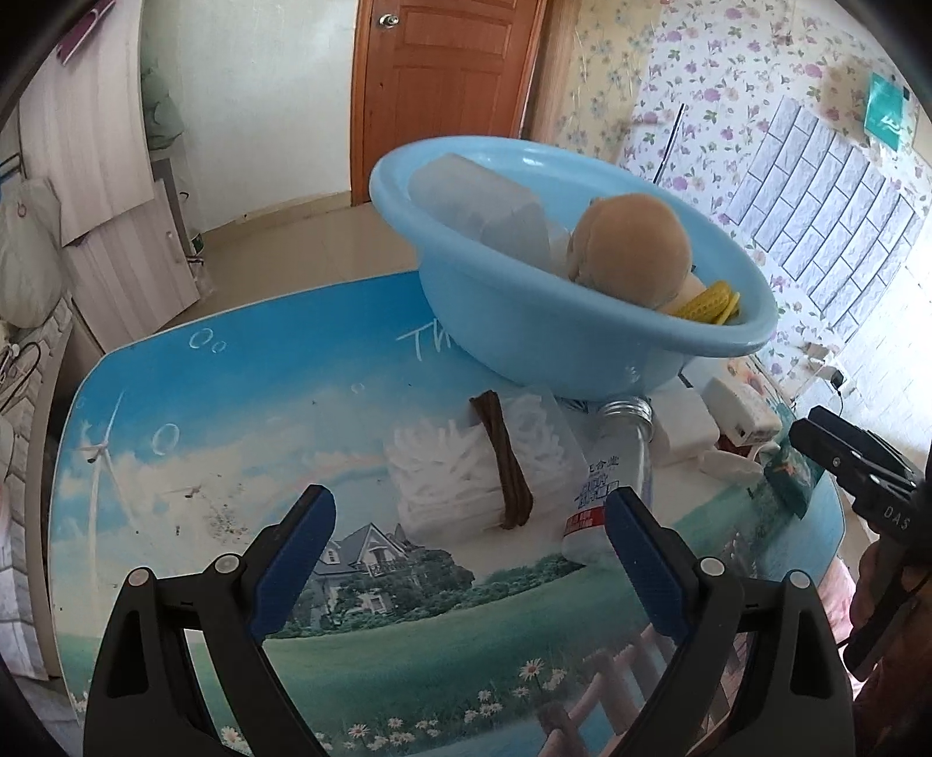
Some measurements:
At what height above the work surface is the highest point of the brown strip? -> It reaches 3.5 cm.
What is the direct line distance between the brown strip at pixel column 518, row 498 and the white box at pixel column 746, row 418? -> Roughly 15.5 cm.
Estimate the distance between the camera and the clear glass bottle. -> Its depth is about 14.4 cm.
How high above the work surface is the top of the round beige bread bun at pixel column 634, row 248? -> Its top is 12.3 cm up.
